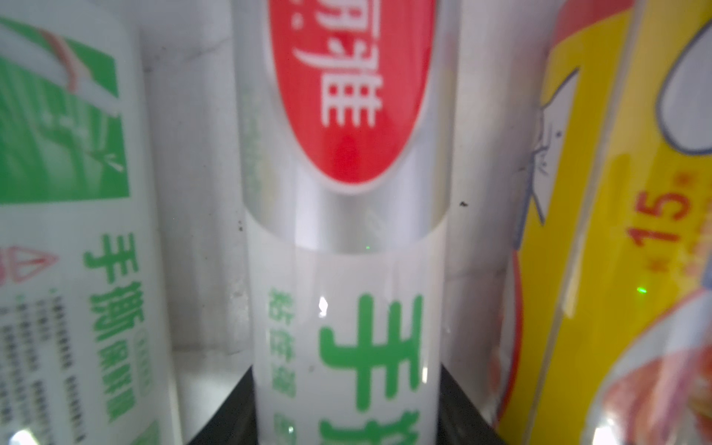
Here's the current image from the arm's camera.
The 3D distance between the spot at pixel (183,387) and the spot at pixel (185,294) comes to 37 millimetres.
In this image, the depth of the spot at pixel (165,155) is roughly 81 millimetres.
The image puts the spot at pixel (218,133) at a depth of 80 millimetres.
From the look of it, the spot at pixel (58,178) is 55 millimetres from the camera.
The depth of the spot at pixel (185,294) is 91 millimetres.
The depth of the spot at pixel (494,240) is 87 millimetres.
